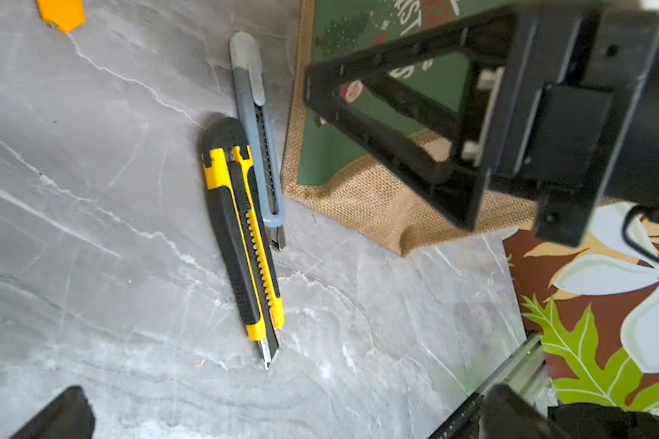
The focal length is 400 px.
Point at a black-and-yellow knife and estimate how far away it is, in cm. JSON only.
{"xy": [226, 153], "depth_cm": 27.1}
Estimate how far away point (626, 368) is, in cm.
59.8
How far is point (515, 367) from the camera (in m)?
0.580
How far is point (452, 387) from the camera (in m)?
0.443
